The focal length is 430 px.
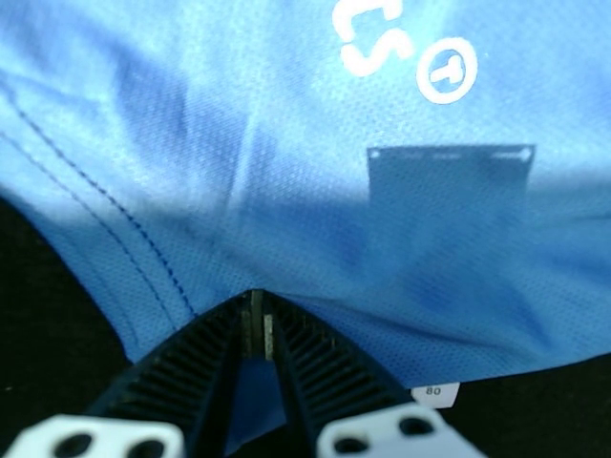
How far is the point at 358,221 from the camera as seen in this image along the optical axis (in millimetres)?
120

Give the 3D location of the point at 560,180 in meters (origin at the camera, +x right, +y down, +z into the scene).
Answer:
(0.071, -0.011, 0.116)

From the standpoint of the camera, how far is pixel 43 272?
0.124 metres

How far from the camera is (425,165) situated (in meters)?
0.117

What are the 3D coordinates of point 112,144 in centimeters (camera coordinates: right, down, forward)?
(-4.7, -2.0, 11.3)

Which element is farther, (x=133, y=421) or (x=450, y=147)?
(x=450, y=147)

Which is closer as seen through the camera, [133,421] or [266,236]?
[133,421]

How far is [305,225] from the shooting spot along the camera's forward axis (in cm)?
11.8

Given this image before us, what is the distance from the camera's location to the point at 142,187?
0.378 ft

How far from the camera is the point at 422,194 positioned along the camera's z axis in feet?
0.390

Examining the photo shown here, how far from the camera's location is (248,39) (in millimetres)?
109

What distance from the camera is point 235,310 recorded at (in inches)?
4.48

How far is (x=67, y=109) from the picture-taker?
11.2 cm

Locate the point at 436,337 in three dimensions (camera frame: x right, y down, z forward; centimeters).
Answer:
(4.1, 3.3, 12.4)

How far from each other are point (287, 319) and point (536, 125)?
3.22 inches

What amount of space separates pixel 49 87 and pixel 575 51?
13.3cm

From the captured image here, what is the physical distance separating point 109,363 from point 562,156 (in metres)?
0.145

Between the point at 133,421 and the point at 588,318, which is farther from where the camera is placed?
the point at 588,318

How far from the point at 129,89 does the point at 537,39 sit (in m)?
0.104

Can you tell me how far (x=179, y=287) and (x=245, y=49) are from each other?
0.066m

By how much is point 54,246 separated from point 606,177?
5.86 inches
